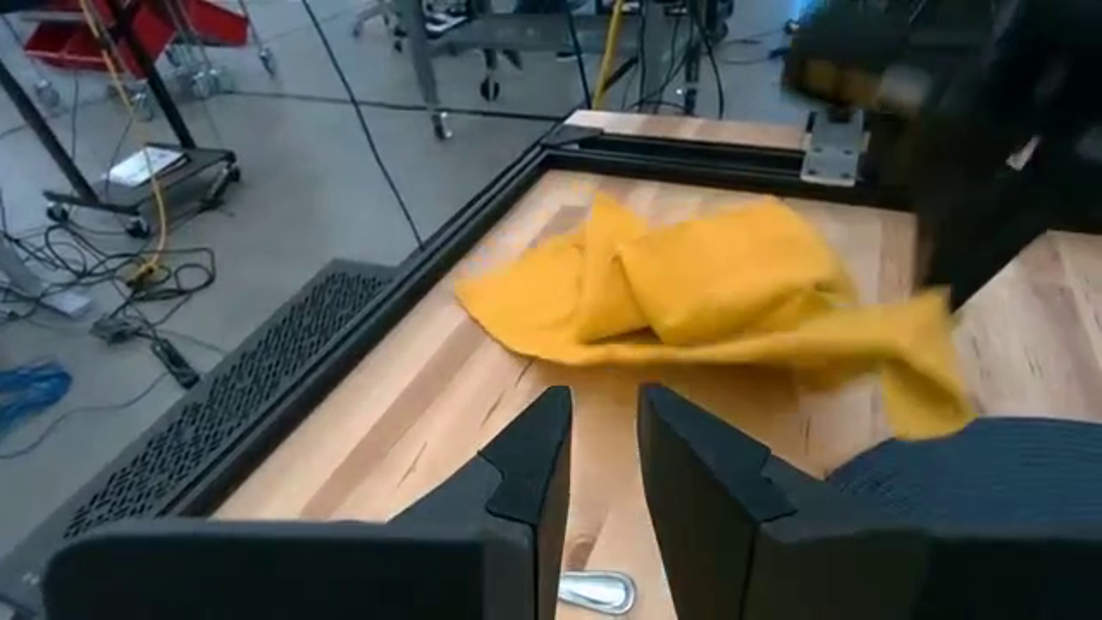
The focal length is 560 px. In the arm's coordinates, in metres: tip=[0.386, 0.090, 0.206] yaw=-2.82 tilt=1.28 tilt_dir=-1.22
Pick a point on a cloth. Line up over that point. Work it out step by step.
Cloth: at (651, 298)
Spot straight below the gripper: below the picture
Gap right in the picture ≈ 0.041 m
Gap up in the picture ≈ 0.228 m
Picture right, in the arm's axes = (cos(yaw), sin(yaw)) = (cos(-2.82), sin(-2.82)) = (-0.949, -0.316)
Picture up, in the arm's axes = (-sin(yaw), cos(yaw)) = (0.316, -0.949)
Move = gap right × picture right + gap up × picture up = 0.041 × (-0.949, -0.316) + 0.228 × (0.316, -0.949) = (0.033, -0.229) m
New position = tip + move = (0.386, 0.090) + (0.033, -0.229) = (0.419, -0.139) m
Length of the move = √(0.033² + (-0.229)²) = 0.231 m
Lined up before moving (within 0.02 m)? 0.231 ≥ 0.02, so no
